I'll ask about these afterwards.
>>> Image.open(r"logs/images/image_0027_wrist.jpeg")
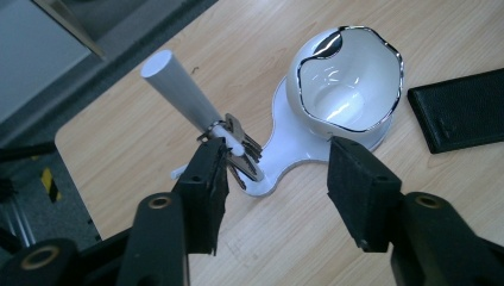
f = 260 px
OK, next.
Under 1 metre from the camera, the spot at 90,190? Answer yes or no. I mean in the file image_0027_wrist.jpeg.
Yes.
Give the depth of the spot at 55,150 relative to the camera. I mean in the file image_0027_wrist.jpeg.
1.22 metres.
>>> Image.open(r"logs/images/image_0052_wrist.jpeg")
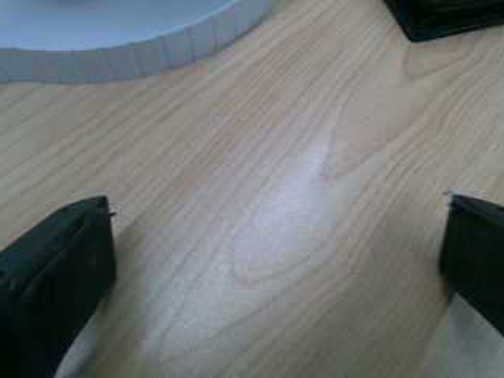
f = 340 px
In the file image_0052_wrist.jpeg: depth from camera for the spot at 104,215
0.08 metres.
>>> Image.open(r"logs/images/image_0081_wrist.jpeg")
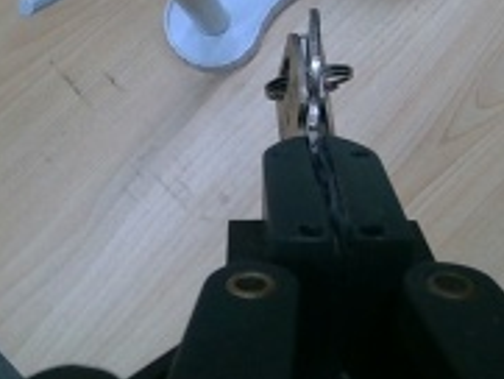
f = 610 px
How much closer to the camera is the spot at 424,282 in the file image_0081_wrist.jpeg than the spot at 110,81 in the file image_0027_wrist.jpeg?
1.17 metres.
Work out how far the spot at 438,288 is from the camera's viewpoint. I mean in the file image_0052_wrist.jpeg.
0.09 metres.
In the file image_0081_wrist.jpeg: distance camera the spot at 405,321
0.07 metres.
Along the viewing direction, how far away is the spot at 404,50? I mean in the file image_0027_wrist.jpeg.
0.39 metres.
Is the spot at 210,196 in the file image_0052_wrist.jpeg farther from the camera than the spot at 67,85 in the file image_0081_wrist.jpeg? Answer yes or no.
No.
